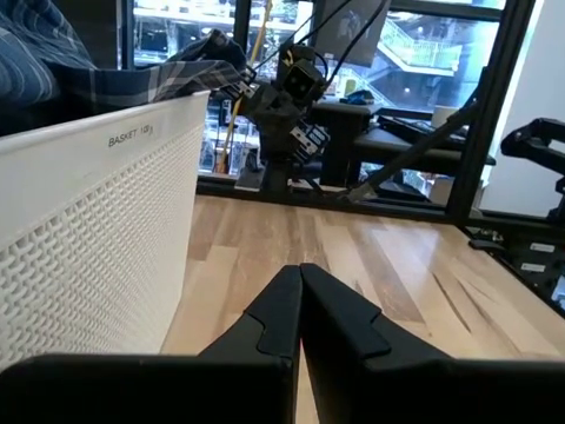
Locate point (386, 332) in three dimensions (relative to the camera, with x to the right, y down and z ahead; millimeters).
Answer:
(18, 21, 66)

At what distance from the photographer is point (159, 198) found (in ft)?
0.768

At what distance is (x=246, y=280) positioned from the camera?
470 millimetres

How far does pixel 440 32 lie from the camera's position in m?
3.356

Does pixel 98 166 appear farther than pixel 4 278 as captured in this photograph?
Yes

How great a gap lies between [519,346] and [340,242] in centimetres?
27.5

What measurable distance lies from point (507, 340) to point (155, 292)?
377mm

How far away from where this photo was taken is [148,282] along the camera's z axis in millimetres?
254

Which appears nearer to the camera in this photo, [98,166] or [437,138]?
[98,166]

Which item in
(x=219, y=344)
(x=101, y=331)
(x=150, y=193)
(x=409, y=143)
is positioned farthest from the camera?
(x=409, y=143)

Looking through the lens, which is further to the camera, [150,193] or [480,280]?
[480,280]

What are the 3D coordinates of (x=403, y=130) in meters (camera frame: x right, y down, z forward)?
(0.353, -0.241, 1.151)

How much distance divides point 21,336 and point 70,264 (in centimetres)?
3.0

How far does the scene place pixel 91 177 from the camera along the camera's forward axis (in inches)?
5.21

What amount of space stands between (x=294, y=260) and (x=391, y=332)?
1.564ft

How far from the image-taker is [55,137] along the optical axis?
4.08 inches

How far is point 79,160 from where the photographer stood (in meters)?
0.120

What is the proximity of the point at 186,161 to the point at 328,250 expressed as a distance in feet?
1.153

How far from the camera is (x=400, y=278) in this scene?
529 mm

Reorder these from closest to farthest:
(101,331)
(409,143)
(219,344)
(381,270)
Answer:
(219,344) → (101,331) → (381,270) → (409,143)

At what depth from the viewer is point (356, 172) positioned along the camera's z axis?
1087mm

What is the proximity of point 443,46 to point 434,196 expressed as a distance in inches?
120.09

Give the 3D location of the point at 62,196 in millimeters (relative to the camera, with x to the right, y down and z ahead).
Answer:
(-70, -5, 115)
